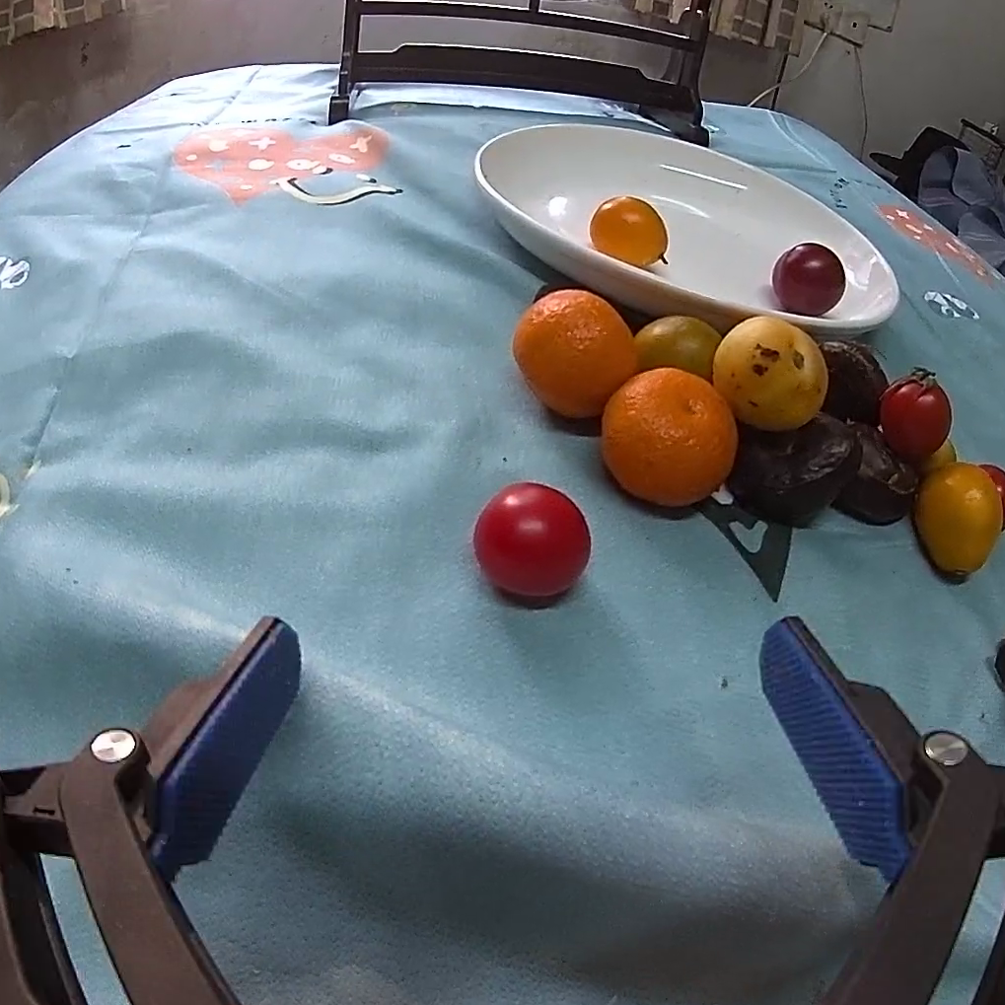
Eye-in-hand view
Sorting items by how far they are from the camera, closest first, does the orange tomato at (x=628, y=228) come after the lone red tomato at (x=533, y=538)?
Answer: Yes
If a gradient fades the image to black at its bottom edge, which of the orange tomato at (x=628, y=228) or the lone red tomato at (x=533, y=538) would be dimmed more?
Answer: The lone red tomato
